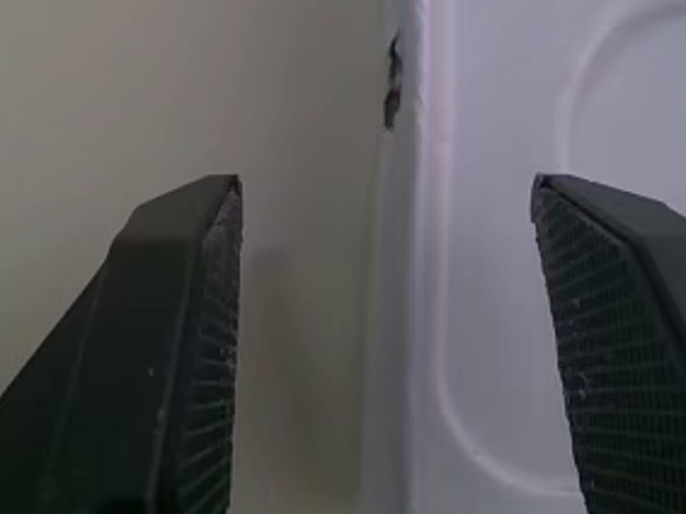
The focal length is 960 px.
> How far away from the viewer does the point at 393,389 sit?
10.1 cm
> Work out whether the point at 439,483 or the point at 183,248 is the more distant one.
The point at 439,483
> From where this photo was taken, how far away is the point at 279,408?
11.0 cm
